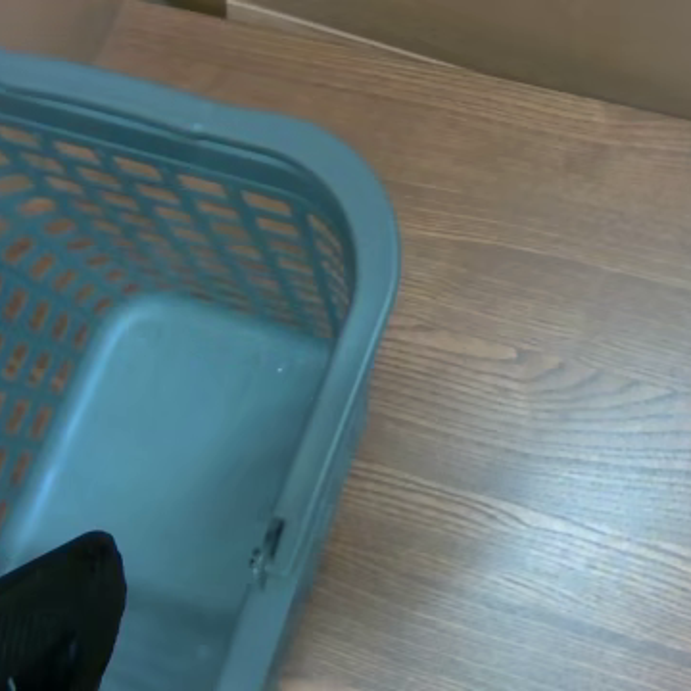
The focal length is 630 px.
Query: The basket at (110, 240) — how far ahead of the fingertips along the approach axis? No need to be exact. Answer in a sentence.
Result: The approach-axis offset between the TCP and the basket at (110, 240) is 0.34 metres.
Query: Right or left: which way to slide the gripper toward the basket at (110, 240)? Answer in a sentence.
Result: Relative to the end effector, the basket at (110, 240) falls on the left.
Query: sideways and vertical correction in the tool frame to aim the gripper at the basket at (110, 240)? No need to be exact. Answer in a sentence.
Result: The sideways and vertical offset from the gripper's axis to the basket at (110, 240) is 0.22 metres to the left and 0.05 metres down.
